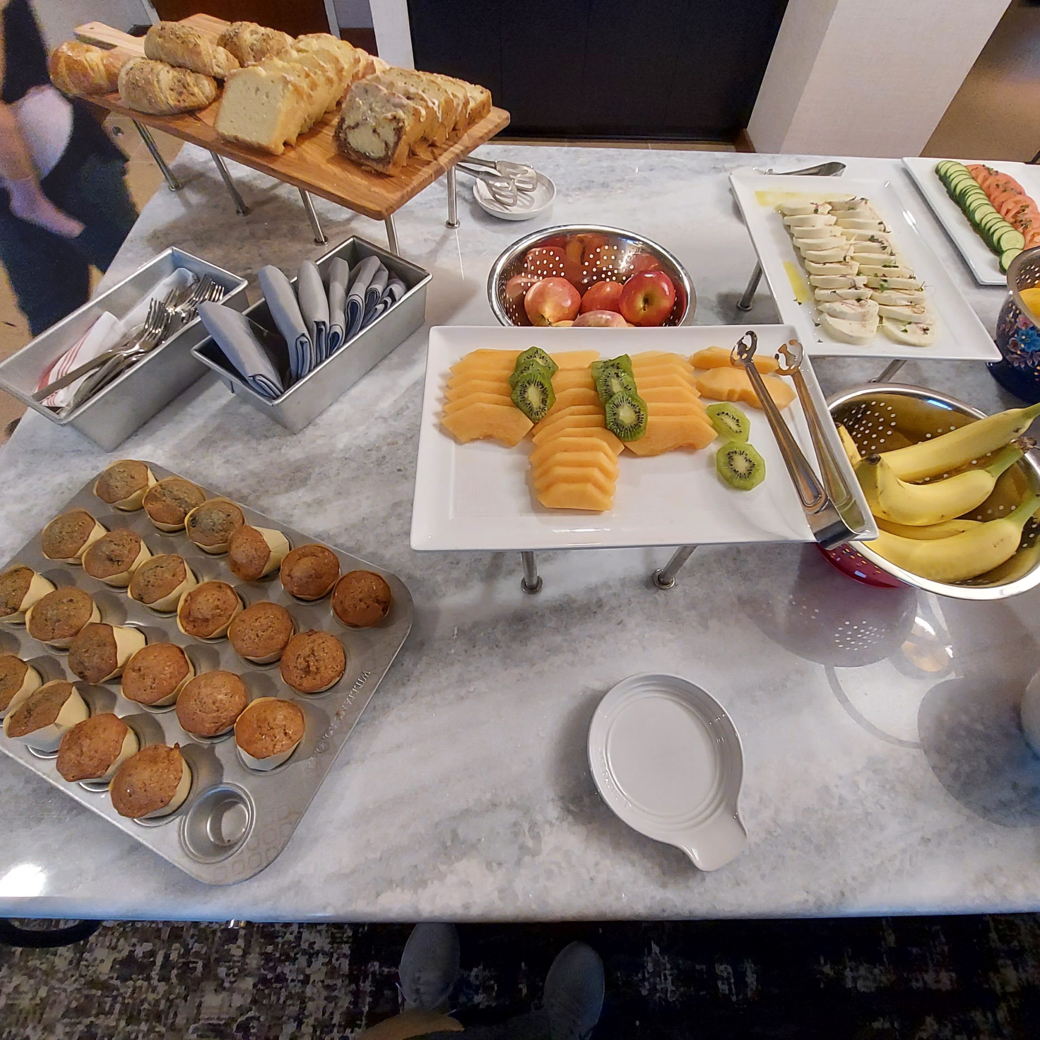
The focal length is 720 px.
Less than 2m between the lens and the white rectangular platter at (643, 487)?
yes
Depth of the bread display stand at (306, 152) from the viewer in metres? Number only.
0.930
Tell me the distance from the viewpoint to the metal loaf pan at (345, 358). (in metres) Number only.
0.888
